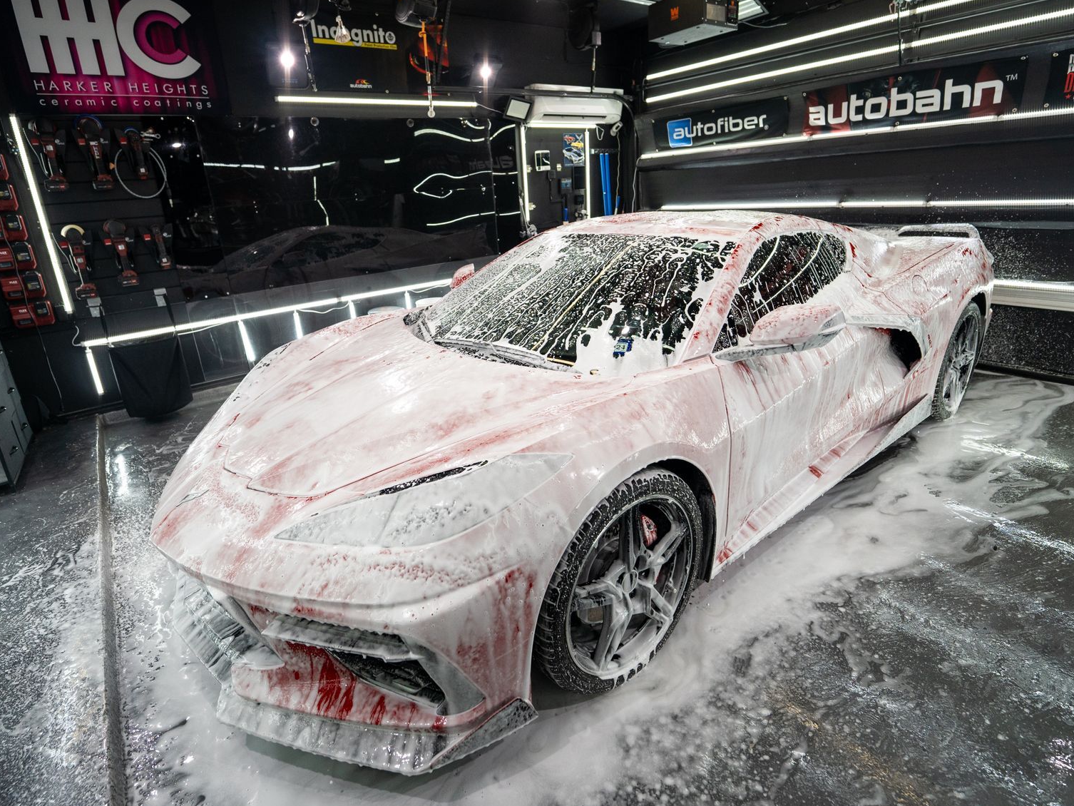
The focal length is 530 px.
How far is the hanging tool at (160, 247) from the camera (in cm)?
435.2
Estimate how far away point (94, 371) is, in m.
4.21
